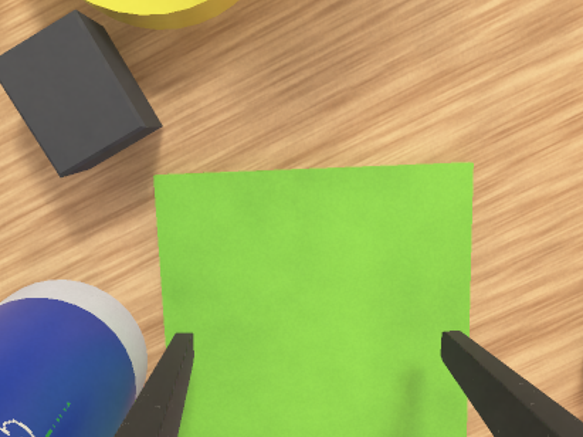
### Need depth of the spot at pixel (219, 57) from the camera. No need to be exact. Say it as you would aloud.
Thirteen centimetres.

### How far back from the block located at (75, 94) is the tile located at (318, 310) along the optical axis? No need to be exact. Say it as you would aloud.
Four centimetres.

### Need depth of the spot at pixel (419, 229) from the camera. No need to be exact. Say it as you would aloud.
Fourteen centimetres.

